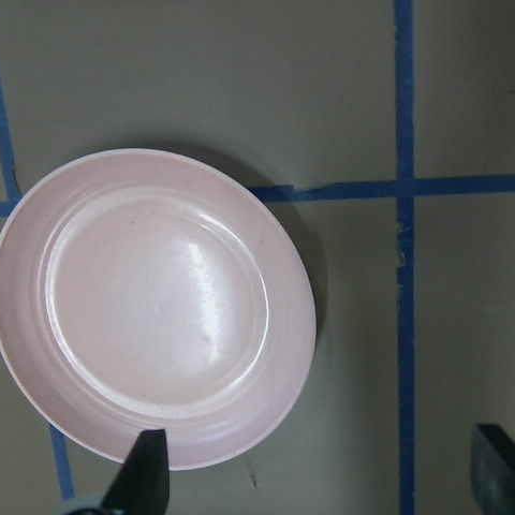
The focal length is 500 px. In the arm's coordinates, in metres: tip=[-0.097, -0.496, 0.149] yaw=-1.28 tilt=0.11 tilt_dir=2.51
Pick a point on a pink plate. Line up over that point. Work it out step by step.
Pink plate: at (151, 299)
Going straight down, the gripper lands at: (320, 307)
Gap right in the picture ≈ -0.108 m
Gap up in the picture ≈ 0.005 m
Picture right, in the arm's axes = (cos(yaw), sin(yaw)) = (cos(-1.28), sin(-1.28)) = (0.287, -0.958)
Picture up, in the arm's axes = (-sin(yaw), cos(yaw)) = (0.958, 0.287)
Move = gap right × picture right + gap up × picture up = -0.108 × (0.287, -0.958) + 0.005 × (0.958, 0.287) = (-0.026, 0.105) m
New position = tip + move = (-0.097, -0.496) + (-0.026, 0.105) = (-0.123, -0.391) m
Length of the move = √((-0.026)² + 0.105²) = 0.108 m
Lined up before the move (within 0.02 m)? 0.108 ≥ 0.02, so no
